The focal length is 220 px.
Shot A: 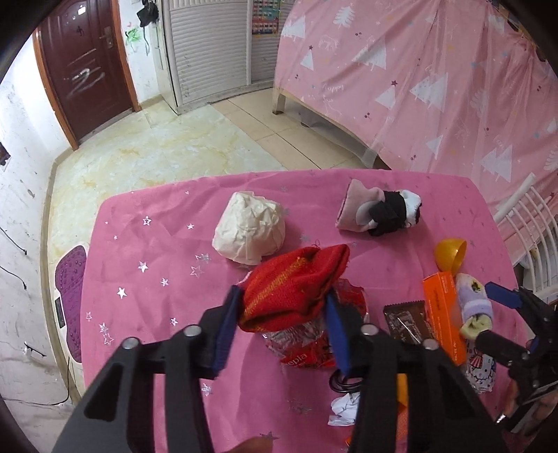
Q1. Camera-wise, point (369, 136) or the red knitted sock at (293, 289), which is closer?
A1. The red knitted sock at (293, 289)

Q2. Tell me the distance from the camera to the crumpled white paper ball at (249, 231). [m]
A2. 0.146 m

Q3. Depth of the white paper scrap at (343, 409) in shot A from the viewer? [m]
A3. 0.099 m

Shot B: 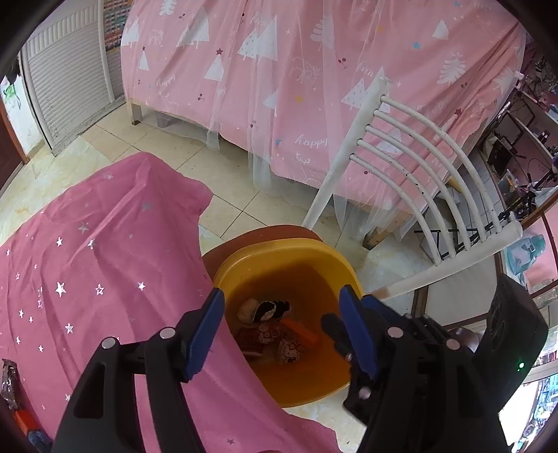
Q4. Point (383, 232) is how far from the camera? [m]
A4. 0.958 m

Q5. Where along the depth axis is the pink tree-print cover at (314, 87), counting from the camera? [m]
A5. 0.687 m

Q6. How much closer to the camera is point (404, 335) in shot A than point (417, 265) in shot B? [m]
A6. 1.024 m

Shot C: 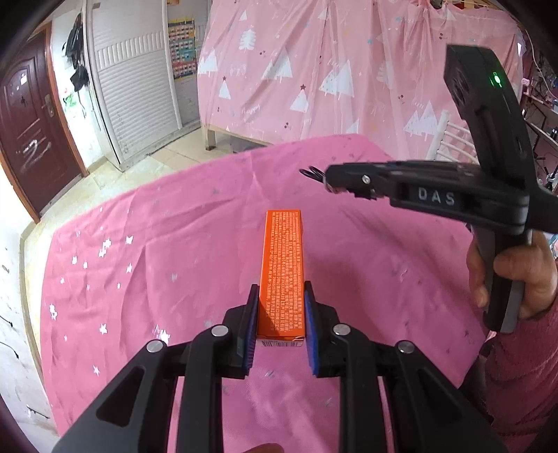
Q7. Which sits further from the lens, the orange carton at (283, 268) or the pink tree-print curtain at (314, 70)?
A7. The pink tree-print curtain

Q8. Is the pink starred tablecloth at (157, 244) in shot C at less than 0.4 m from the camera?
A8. Yes

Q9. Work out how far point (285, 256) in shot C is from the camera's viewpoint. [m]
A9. 0.124 m

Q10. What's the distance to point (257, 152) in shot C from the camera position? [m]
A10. 0.299 m

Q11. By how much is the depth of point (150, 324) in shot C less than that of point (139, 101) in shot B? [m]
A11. 0.876 m

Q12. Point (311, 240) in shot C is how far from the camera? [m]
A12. 0.203 m

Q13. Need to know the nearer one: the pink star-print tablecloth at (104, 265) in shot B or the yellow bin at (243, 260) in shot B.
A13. The pink star-print tablecloth

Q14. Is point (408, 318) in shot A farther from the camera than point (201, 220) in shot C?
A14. No

